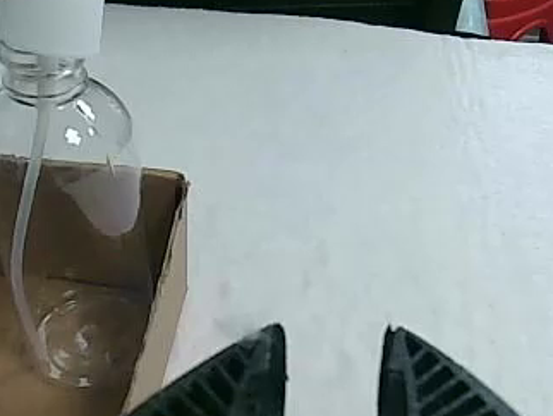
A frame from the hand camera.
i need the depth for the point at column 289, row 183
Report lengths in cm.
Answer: 41.7
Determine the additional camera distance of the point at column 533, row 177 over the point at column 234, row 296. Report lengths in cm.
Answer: 8.6
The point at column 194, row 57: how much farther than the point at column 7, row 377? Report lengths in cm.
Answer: 20.2
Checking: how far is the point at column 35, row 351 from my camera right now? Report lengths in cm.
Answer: 30.0
